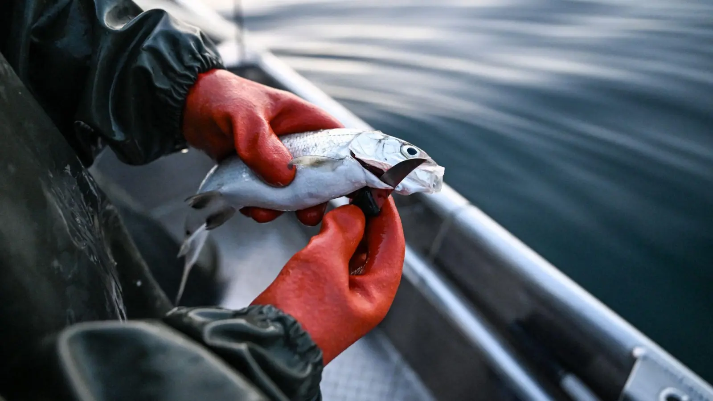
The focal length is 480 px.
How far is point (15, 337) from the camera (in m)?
0.337
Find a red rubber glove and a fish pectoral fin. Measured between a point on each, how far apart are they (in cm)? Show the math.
Red rubber glove: pixel (333, 283), depth ~ 42.4 cm
Fish pectoral fin: pixel (314, 161), depth ~ 53.3 cm
Offset across the image ~ 11.9 cm
Depth offset = 53.3 - 42.4 = 10.9 cm
Straight-line distance = sqrt(offset across the image**2 + depth offset**2) = sqrt(11.9**2 + 10.9**2) = 16.1 cm
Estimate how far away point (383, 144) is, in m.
0.534
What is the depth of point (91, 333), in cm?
29.1
